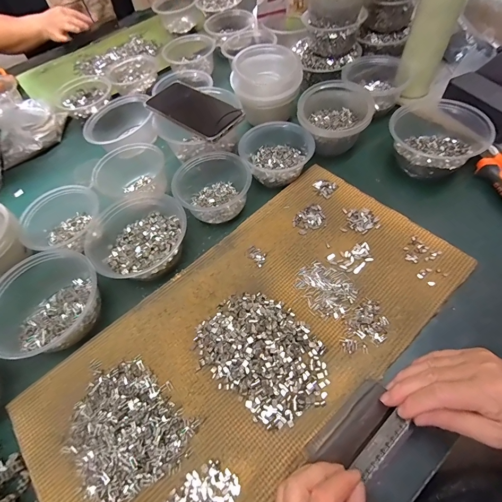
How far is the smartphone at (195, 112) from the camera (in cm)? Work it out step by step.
Opposite edges: (155, 94), (231, 129)
Physical size parallel to the image plane ≈ 13.1 cm
Size in the image = √((231 - 155)² + (129 - 94)²) = 84 px
Focal length ≈ 300 px
Depth = focal length · physical size / size in the image = 300 · 13.1 / 84 = 46.8 cm
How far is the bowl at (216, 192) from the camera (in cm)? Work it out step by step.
Opposite edges: (170, 185), (250, 185)
Physical size parallel to the image plane ≈ 12.0 cm
Size in the image = 250 - 170 = 80 px
Depth = focal length · physical size / size in the image = 300 · 12.0 / 80 = 45.0 cm
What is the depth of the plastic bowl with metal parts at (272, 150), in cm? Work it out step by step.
Opposite edges: (237, 150), (315, 150)
Physical size parallel to the image plane ≈ 12.5 cm
Size in the image = 315 - 237 = 78 px
Depth = focal length · physical size / size in the image = 300 · 12.5 / 78 = 48.1 cm
